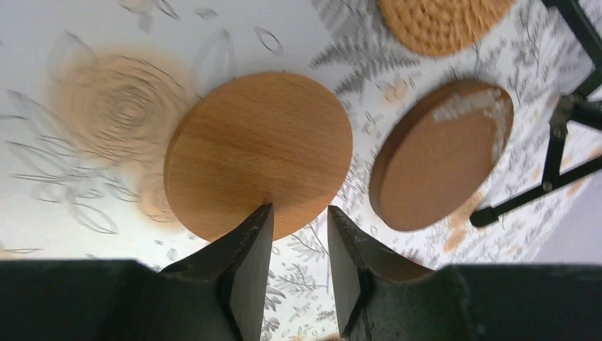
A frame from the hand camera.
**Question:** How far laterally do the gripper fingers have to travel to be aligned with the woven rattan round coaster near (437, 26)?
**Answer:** 64 mm to the right

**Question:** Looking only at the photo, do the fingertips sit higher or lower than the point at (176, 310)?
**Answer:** higher

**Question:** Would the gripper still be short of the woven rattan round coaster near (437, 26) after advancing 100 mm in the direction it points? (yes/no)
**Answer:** no

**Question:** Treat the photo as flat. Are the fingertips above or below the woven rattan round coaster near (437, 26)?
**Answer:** below

